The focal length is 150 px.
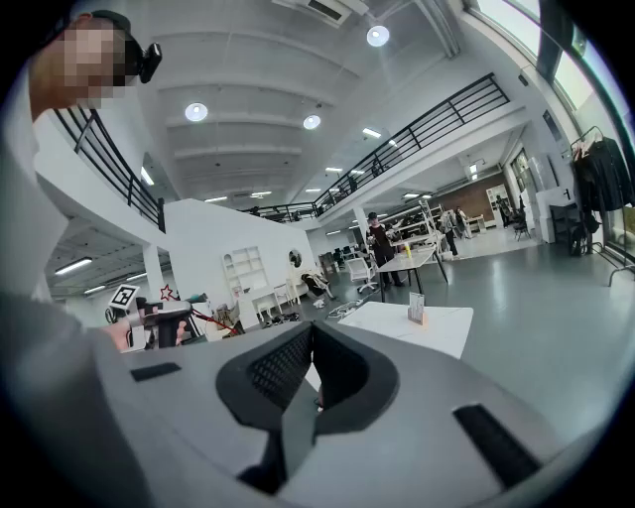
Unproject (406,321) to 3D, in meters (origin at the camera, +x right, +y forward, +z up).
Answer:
(0.458, 0.656, -0.364)

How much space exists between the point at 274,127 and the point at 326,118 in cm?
208.6

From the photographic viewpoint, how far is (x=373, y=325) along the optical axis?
2.446ft

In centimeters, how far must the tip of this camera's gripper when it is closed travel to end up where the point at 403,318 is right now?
81.2

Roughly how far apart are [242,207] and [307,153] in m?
5.333

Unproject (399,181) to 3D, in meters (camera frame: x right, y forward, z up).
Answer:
(2.227, 3.524, 1.869)

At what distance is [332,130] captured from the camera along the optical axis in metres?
5.045

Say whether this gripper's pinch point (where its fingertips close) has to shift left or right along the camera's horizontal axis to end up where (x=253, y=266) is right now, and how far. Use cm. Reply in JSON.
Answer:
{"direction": "left", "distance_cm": 169.1}

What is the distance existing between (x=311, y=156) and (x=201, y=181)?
5.393 m

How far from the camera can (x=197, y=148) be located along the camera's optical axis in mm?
4198

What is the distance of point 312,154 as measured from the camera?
6.372 m

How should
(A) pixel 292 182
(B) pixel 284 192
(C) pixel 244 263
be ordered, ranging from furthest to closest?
(B) pixel 284 192, (A) pixel 292 182, (C) pixel 244 263

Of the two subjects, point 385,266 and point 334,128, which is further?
point 334,128

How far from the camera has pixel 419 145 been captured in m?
2.884

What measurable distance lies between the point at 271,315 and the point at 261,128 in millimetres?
6490

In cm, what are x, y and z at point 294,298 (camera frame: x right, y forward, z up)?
(-64.2, 420.5, -137.7)

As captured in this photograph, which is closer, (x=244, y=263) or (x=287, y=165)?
(x=244, y=263)

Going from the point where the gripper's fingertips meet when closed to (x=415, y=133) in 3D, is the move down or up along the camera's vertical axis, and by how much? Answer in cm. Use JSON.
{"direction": "up", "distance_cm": 311.0}

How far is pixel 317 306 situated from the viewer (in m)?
3.322

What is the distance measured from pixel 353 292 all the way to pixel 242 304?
271.4cm

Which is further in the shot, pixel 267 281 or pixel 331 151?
pixel 331 151

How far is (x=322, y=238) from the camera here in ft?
26.031

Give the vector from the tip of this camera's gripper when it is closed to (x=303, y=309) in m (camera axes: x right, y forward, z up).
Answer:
(-0.312, 3.366, -1.358)

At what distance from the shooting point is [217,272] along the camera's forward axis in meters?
3.395

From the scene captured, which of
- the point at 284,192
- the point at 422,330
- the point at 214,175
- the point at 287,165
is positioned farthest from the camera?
the point at 284,192

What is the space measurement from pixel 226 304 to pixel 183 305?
151.49 inches

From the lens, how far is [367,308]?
3.245 feet
